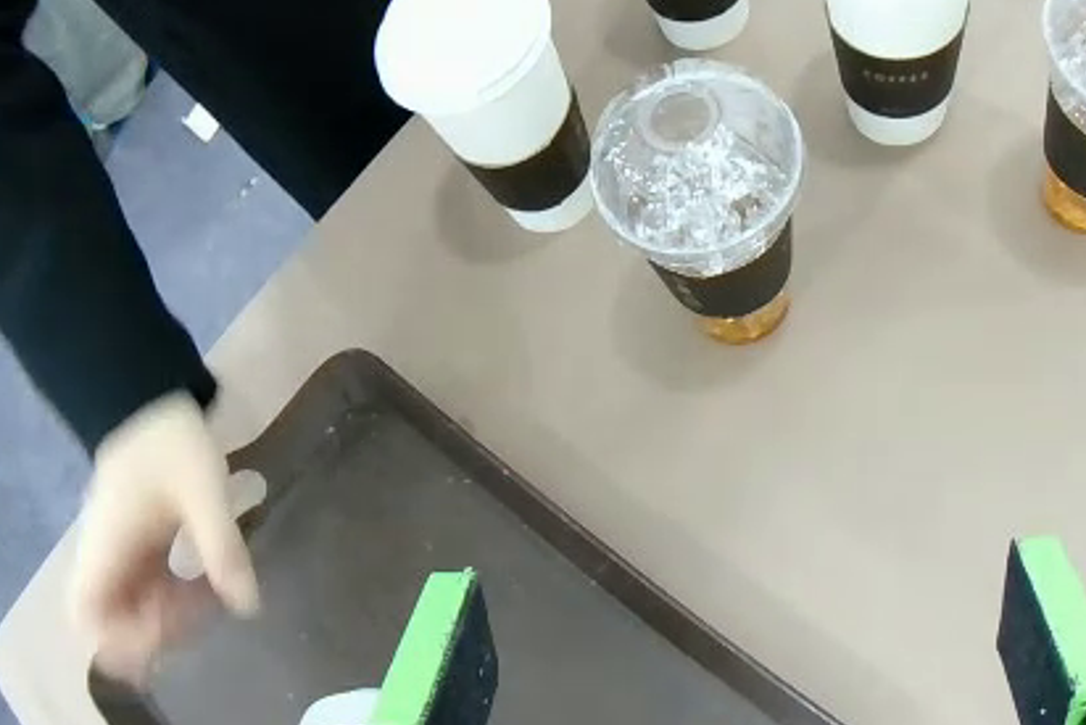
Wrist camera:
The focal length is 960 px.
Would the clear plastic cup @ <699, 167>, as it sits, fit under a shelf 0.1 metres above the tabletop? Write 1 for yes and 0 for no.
0
